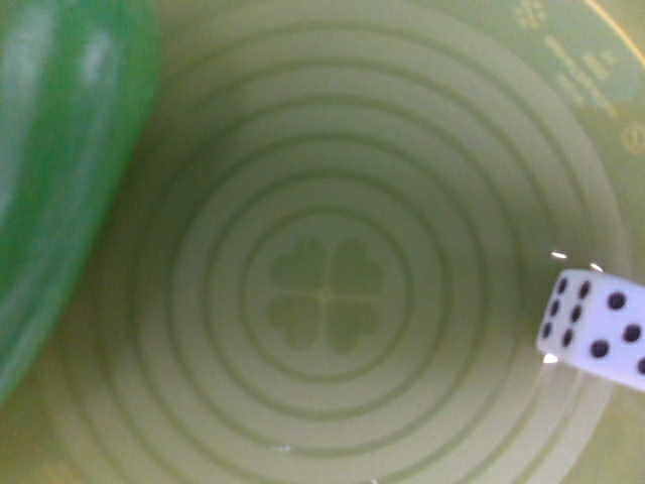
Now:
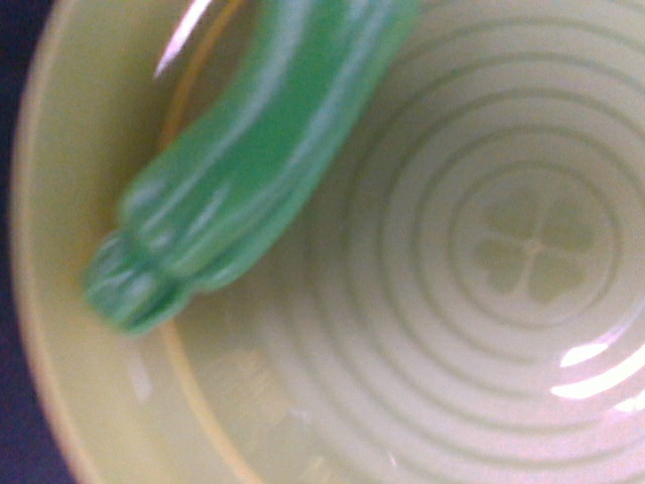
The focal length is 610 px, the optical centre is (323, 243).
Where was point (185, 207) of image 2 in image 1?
out of view
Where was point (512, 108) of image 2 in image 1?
[279, 160]
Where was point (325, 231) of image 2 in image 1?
[109, 315]
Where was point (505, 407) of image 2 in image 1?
[325, 466]
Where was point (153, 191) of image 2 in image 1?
out of view
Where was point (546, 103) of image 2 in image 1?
[313, 150]
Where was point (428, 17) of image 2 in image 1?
[179, 80]
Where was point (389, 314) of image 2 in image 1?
[191, 390]
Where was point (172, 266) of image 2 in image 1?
out of view
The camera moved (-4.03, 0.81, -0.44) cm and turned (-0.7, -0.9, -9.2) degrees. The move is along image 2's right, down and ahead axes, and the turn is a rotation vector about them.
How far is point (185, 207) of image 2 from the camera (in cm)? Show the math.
Same point in image 1: out of view, so can't triangulate
Estimated depth: about 10.3 cm
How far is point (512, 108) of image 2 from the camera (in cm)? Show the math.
Same point in image 1: (279, 160)
Lens distortion: small
With the camera's turn undone = (279, 160) rotated by (0.7, 0.9, 9.2) degrees = (303, 147)
Shift in x = 303 - 512 = -209 px
Pixels from centre = 303 - 323 = -20 px
Depth = (focal length * move right - pixels from centre * move ahead) / shift = (610 * (-4.03) - (-20) * (-0.44)) / (-209) = (-2458.3 - 8.8) / (-209) = -2467.1 / (-209) = 11.8 cm
